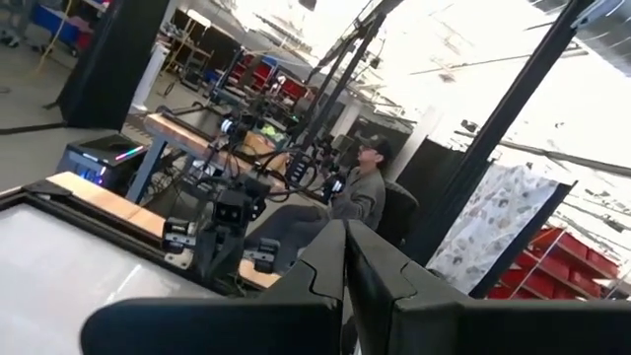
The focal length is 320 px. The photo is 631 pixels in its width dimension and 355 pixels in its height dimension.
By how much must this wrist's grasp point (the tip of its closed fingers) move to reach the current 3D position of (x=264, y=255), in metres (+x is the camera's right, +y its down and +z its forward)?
(-0.096, 0.103, 0.405)

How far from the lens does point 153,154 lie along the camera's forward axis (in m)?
1.625

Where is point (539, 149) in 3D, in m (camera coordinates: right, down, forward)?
(2.970, -0.414, 4.230)

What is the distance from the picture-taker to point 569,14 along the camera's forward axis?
61.3cm

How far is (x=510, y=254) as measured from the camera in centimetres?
230.3

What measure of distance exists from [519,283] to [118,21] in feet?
17.172

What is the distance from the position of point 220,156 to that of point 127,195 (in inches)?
20.92

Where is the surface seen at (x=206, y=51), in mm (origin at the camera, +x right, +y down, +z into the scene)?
(-1578, -1823, 4501)

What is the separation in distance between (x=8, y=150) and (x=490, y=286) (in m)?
3.586

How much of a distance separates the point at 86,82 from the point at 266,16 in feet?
8.670

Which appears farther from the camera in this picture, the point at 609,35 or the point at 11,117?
the point at 11,117

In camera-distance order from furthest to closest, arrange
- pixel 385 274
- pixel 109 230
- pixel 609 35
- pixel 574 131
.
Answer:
pixel 574 131 → pixel 609 35 → pixel 109 230 → pixel 385 274

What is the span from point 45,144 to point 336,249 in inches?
129.28

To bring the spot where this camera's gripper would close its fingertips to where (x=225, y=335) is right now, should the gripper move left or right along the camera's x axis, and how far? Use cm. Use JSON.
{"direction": "left", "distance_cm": 2.0}

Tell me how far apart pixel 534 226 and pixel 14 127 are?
3999 mm

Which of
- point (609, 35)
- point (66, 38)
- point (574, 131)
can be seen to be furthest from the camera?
point (66, 38)

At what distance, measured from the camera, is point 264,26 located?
15.186ft

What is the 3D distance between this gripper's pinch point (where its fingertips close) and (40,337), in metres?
0.521

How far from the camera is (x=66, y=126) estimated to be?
2967 millimetres

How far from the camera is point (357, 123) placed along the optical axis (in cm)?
482.4

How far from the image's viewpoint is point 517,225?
238.2cm

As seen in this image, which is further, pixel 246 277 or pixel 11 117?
pixel 11 117

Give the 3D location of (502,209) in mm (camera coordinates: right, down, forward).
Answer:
(1530, 242, 2630)

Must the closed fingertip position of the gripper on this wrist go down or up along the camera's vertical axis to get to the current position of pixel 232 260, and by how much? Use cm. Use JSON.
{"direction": "down", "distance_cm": 10.5}

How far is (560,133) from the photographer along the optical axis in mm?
3753

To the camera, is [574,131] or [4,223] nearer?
[4,223]

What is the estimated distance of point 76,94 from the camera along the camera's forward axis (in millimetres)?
2934
